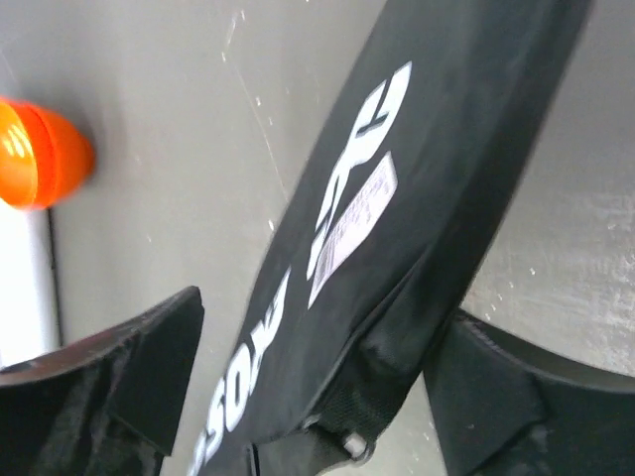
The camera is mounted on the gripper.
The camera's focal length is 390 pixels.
- Which object lies further away from the lens, the spot at column 402, row 421 or the spot at column 116, row 249?
= spot at column 116, row 249
- Is the spot at column 155, row 284 in excess of 58 centimeters from the lens?
= No
- From the camera, how far is the spot at column 117, row 147, in cm? No need to be exact.
= 43
- Depth to the spot at column 130, row 357, please. Give it in cm. No need to be exact.
= 9
- between the spot at column 614, row 30 and the spot at column 111, row 461 which is further from camera
= spot at column 614, row 30
